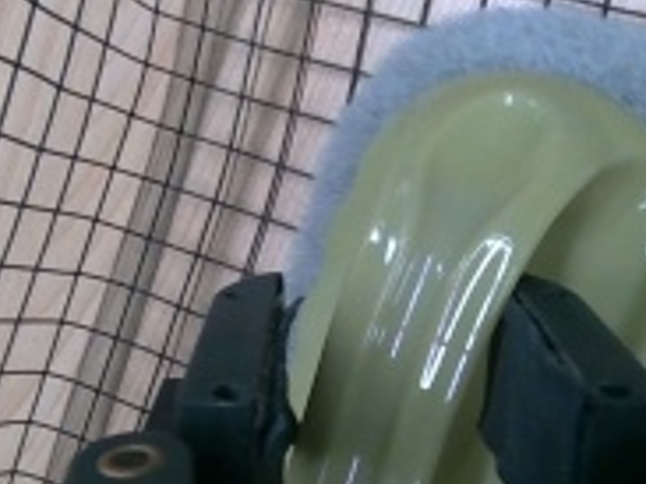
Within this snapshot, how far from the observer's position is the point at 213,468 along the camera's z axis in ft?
0.25

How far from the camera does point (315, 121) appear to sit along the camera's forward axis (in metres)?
0.18

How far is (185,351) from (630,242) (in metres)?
0.11

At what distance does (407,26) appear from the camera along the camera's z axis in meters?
0.17

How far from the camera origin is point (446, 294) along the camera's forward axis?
101mm

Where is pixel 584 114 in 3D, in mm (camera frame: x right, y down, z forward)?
(39, -19, 118)

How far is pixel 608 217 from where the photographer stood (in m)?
0.12

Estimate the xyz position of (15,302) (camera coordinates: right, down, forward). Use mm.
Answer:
(-80, 16, 198)

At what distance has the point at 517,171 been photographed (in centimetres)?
10.9

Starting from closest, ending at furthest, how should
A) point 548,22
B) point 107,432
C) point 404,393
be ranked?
1. point 404,393
2. point 548,22
3. point 107,432

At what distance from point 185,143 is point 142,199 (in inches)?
0.70

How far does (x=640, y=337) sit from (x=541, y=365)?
42 millimetres

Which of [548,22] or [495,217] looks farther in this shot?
[548,22]

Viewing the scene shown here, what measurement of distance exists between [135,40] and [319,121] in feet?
0.18

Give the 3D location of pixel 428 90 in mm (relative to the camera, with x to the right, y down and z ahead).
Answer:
(19, -27, 139)

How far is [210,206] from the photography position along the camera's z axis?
0.609 feet

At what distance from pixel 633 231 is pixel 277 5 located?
0.342 feet

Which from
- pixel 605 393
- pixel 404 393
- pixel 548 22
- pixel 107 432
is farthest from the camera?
pixel 107 432

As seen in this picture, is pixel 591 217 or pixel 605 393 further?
pixel 591 217

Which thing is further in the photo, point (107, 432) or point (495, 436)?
point (107, 432)

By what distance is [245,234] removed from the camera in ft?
0.60

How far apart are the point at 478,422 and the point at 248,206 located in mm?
96

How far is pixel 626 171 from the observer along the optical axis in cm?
11.7
